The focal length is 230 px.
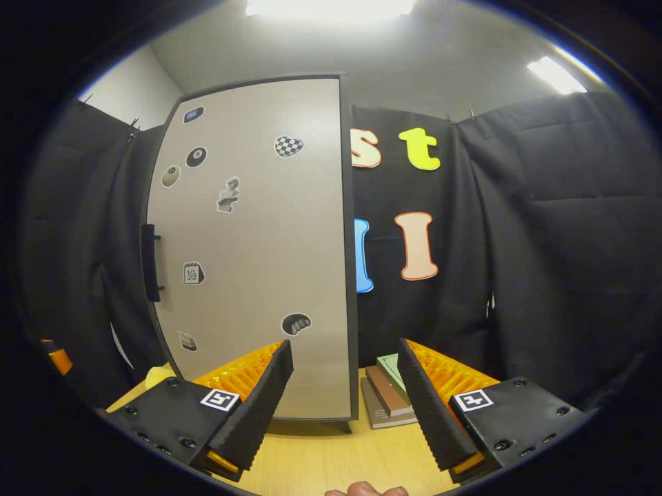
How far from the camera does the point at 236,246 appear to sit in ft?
1.050

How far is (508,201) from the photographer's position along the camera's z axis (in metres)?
0.650

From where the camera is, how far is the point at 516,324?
0.566 metres

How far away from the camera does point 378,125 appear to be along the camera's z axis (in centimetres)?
102.1

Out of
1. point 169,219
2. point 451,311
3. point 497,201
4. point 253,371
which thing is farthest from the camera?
point 451,311

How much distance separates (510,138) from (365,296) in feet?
3.486

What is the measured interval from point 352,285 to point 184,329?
321 mm

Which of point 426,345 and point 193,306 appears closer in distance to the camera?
point 193,306

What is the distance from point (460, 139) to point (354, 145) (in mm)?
563

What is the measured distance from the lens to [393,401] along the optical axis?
441 millimetres

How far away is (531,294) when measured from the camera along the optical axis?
1.756ft

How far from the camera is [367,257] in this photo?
37.72 inches

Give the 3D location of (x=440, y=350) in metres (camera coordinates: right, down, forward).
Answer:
(0.527, 0.569, 0.866)

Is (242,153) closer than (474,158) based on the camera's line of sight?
Yes

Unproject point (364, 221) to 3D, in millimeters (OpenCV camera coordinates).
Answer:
(148, -134, 966)

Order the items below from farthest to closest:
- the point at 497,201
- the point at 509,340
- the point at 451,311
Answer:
the point at 451,311 → the point at 497,201 → the point at 509,340

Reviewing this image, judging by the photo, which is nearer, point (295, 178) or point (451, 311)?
point (295, 178)

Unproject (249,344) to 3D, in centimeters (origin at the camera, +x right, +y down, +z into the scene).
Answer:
(-14.2, 18.3, 32.4)

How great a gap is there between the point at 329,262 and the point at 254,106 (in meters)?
0.359

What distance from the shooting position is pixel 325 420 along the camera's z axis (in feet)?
1.081

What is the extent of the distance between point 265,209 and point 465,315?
914 mm

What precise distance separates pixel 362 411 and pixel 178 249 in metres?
0.679

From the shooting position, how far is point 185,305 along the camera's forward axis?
31.5 cm
